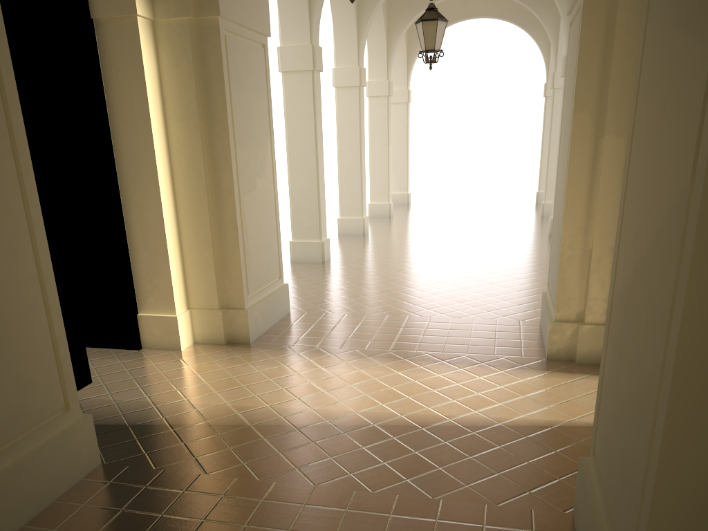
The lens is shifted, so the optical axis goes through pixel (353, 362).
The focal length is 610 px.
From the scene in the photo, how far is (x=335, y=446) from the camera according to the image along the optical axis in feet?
16.0

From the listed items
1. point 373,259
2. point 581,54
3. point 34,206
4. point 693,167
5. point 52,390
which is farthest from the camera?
point 373,259

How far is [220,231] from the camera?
280 inches

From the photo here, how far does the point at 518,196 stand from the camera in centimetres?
2506

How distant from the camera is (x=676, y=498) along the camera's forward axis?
2234 mm

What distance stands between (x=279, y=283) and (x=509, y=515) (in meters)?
5.41

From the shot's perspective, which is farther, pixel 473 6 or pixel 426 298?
pixel 473 6

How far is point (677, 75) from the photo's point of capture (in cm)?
223

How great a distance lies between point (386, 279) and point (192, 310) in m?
4.24

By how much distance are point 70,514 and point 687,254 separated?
12.9ft

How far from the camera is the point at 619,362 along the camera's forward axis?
2.99 meters

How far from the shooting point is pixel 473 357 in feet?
22.2

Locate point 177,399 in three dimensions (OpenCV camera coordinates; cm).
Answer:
(-171, 37, 588)

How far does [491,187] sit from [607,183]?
25.4m

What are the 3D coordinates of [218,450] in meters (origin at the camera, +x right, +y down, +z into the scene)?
(-1.10, 0.71, 4.89)

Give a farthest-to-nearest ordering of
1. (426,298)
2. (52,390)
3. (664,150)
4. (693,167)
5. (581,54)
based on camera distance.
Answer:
(426,298), (581,54), (52,390), (664,150), (693,167)

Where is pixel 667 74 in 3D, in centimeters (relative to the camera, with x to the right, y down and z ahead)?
(123, -113, 238)

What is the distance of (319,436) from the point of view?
5.07 meters

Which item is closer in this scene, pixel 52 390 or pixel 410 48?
pixel 52 390

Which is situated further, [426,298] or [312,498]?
[426,298]

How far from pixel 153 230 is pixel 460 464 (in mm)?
4463

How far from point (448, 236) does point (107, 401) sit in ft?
36.5

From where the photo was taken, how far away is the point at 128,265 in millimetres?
7023
